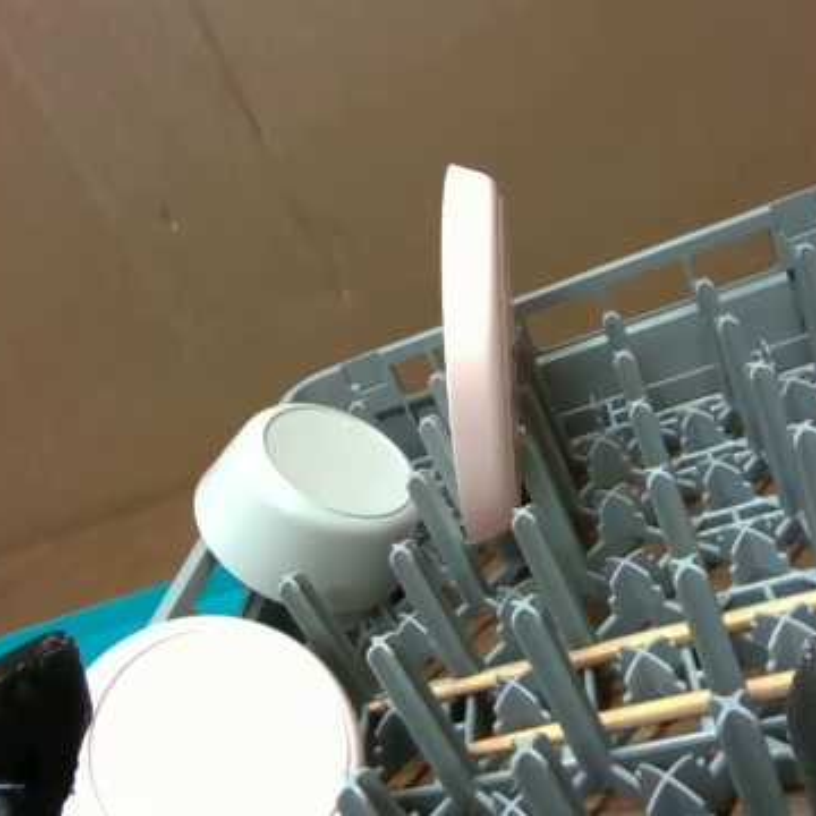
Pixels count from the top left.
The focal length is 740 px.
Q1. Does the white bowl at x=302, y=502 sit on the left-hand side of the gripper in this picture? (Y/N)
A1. Y.

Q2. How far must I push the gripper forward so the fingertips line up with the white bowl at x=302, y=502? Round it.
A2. Roughly 21 centimeters.

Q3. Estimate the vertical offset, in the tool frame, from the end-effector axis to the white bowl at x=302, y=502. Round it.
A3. Down 11 centimeters.

